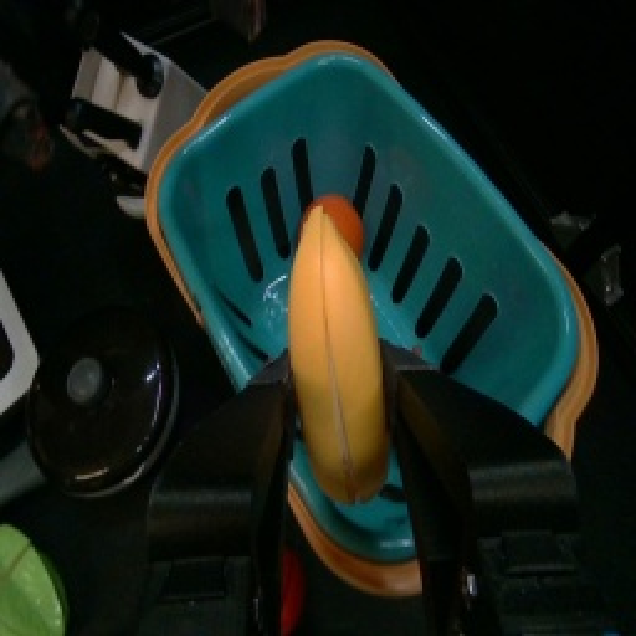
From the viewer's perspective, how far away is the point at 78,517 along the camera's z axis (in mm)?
327

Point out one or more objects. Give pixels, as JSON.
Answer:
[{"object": "yellow banana", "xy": [336, 336]}]
